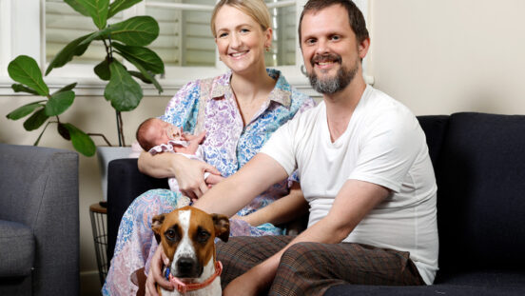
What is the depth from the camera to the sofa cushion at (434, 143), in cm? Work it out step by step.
Edges: (418, 116), (435, 166)
Actual size parallel to the image plane ≈ 17.9 cm
Size in pixels = √((435 − 418)² + (166 − 116)²) = 53 px
Focal length ≈ 600 px
Depth = focal length × actual size / size in pixels = 600 × 17.9 / 53 = 202.6 cm
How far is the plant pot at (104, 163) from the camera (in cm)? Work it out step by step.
Edges: (106, 147), (105, 201)
Actual size parallel to the image plane ≈ 26.4 cm
Size in pixels = √((106 − 105)² + (201 − 147)²) = 54 px
Depth = focal length × actual size / size in pixels = 600 × 26.4 / 54 = 293.3 cm
